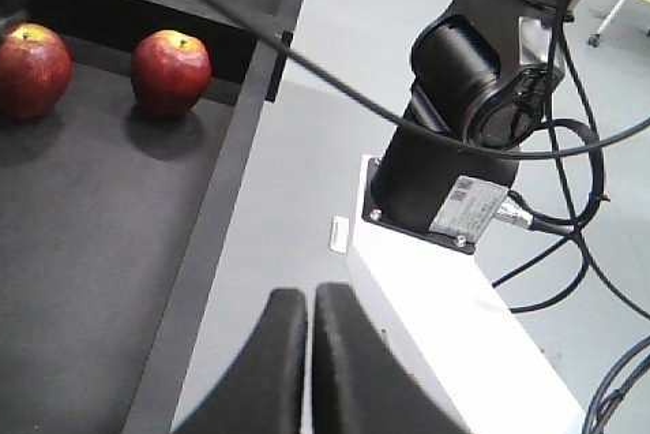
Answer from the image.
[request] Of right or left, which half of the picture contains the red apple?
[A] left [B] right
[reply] [A]
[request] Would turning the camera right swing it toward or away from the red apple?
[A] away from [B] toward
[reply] [A]
